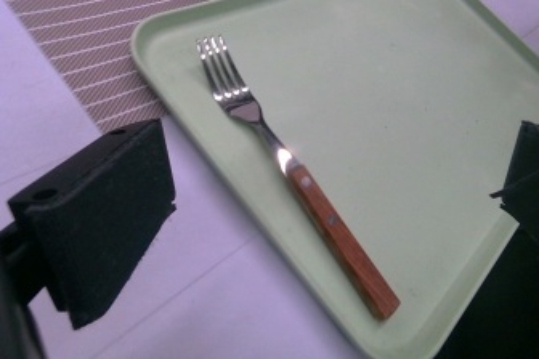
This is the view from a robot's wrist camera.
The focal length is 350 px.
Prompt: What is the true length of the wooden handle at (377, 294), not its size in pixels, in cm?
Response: It comes to about 10.0cm.

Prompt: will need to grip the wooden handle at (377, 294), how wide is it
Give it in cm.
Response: I'd put it at 1.6cm.

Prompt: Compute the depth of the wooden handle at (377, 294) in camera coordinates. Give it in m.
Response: Its depth is about 0.193m.

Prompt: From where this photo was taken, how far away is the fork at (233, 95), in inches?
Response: 9.1in from the camera.

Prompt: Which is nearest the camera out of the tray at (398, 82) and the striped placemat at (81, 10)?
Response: The striped placemat is in front.

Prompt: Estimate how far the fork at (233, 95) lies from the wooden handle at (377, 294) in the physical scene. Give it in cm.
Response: approx 15.2cm

